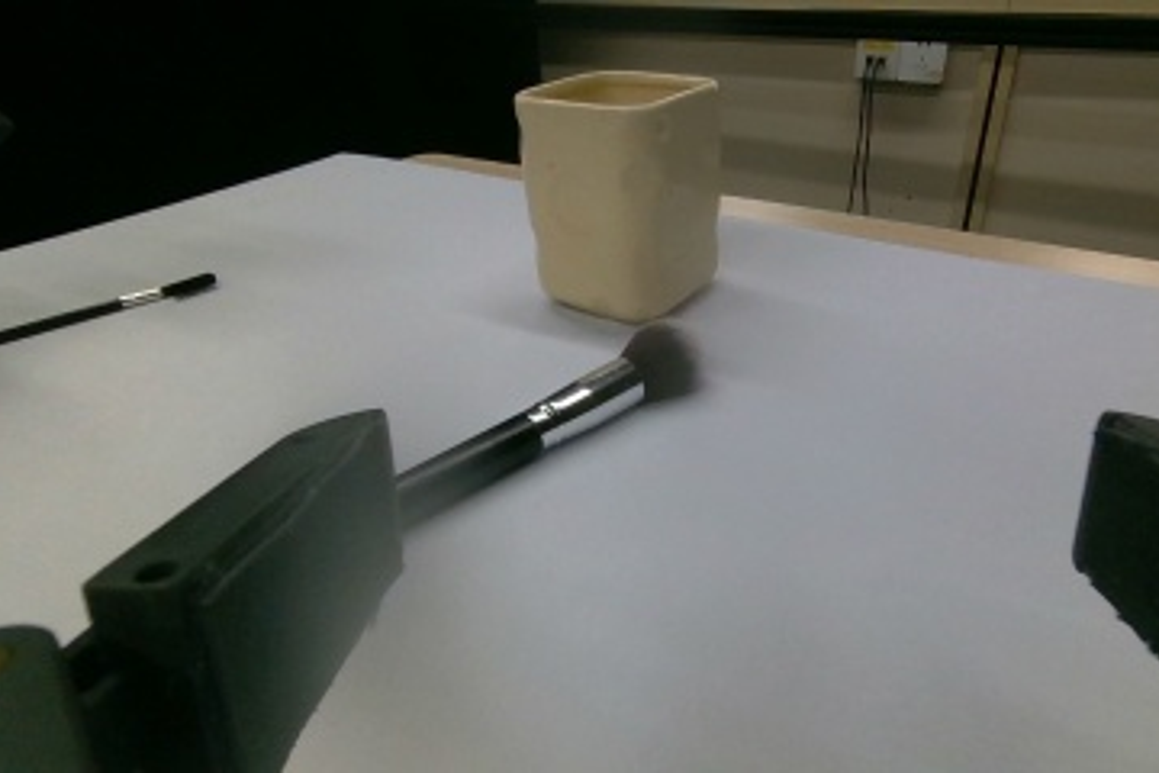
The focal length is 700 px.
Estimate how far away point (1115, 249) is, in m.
1.360
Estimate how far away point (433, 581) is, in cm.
22.1
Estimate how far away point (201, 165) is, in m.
1.170
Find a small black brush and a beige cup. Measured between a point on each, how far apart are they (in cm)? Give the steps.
Small black brush: pixel (651, 375), depth ≈ 29.4 cm
Beige cup: pixel (619, 127), depth ≈ 30.1 cm
Difference in the image plane ≈ 10.8 cm
Depth difference = 30.1 − 29.4 = 0.7 cm
Total distance = √(difference in the image plane² + depth difference²) = √(10.8² + 0.7²) = 10.8 cm
